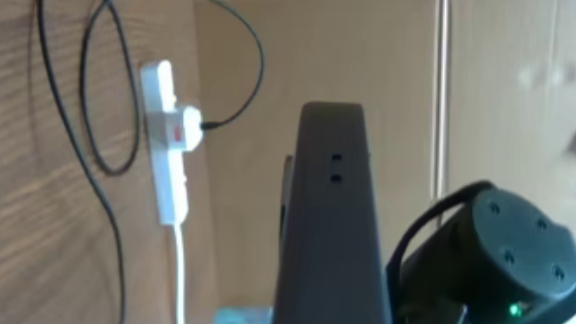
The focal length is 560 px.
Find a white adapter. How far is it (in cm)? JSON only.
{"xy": [173, 122], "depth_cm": 67.4}
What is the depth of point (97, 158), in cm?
52.0
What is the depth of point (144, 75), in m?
0.663
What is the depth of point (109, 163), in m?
0.555
